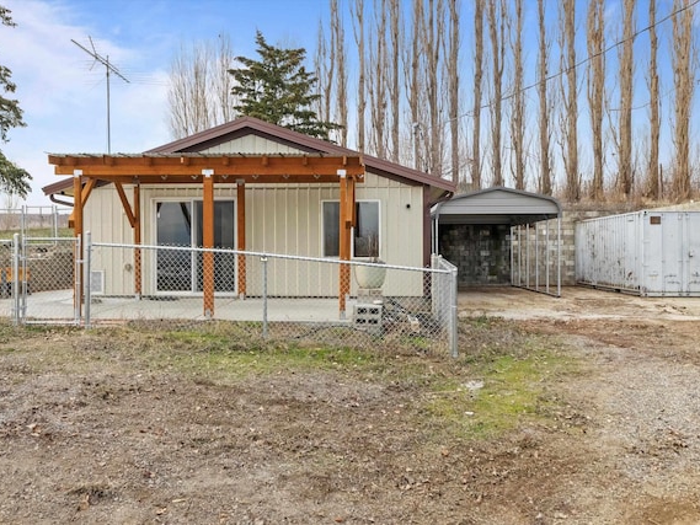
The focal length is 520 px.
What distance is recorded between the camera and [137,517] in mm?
2531

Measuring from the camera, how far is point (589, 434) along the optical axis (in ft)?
12.2

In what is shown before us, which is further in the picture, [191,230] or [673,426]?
[191,230]

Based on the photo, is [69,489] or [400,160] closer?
[69,489]

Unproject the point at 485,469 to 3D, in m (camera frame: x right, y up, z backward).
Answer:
(0.80, -1.23, -3.12)

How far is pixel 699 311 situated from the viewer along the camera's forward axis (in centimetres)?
1071

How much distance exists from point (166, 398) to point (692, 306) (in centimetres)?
1154

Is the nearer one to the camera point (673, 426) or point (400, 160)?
point (673, 426)

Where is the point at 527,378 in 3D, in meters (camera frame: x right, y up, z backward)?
(1.77, -1.16, -5.24)

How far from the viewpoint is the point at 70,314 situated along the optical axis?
827 cm

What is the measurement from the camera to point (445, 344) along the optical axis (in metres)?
6.34

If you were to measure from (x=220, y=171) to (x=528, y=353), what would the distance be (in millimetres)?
5238

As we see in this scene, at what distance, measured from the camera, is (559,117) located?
21750 mm

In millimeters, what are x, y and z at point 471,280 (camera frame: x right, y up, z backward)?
(4091, -619, -17609)

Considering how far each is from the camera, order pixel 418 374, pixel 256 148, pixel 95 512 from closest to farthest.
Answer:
pixel 95 512, pixel 418 374, pixel 256 148

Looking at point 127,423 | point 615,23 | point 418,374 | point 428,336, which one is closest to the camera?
point 127,423

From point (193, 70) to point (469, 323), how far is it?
22632 mm

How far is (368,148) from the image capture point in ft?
82.4

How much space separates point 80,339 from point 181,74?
74.3 feet

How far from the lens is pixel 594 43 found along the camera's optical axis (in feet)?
67.5

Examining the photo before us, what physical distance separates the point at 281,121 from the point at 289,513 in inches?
908

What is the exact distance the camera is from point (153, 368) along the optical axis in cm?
525

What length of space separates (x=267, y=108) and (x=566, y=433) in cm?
2218
